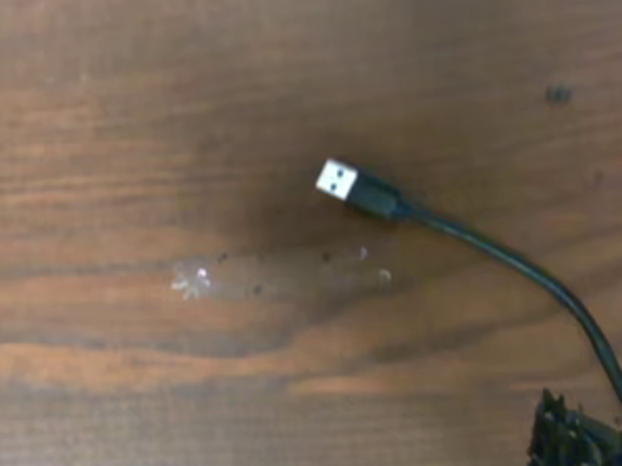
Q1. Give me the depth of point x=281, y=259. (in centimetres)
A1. 26.5 centimeters

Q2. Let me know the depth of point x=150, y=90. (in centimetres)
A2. 28.0 centimeters

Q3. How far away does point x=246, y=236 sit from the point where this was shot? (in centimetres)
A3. 26.6 centimeters

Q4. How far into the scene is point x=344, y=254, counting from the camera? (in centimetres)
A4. 26.8 centimeters

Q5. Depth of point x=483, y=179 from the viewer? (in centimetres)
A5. 28.1 centimeters

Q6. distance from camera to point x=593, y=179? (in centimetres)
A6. 28.5 centimeters

